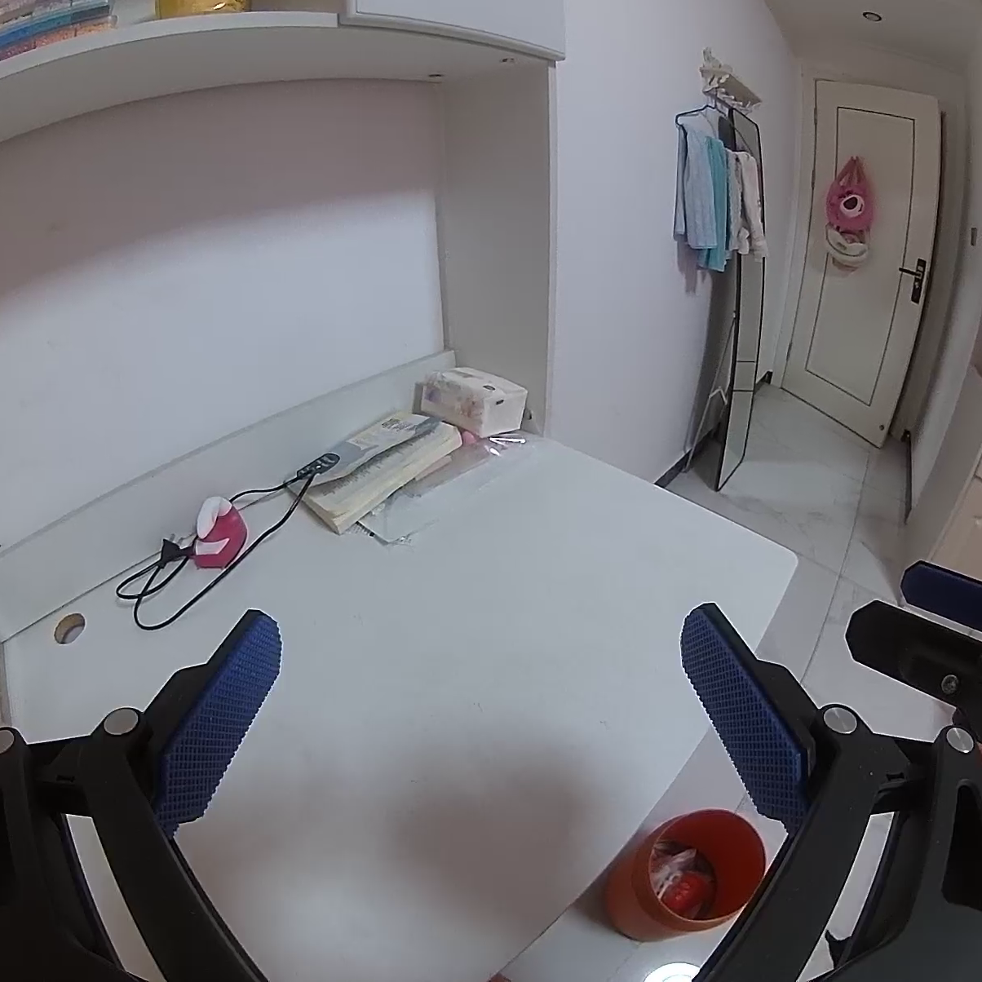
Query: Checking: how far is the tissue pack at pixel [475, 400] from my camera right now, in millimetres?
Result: 667 millimetres.
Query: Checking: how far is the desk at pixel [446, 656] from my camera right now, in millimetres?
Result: 430 millimetres.
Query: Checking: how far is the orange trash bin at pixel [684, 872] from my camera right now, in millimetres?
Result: 688 millimetres.
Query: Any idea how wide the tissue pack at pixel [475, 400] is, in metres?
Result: 0.090 metres.
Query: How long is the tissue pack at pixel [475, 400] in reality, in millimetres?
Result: 161 millimetres.
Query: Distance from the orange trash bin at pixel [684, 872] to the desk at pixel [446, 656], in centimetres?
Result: 78.8 centimetres.
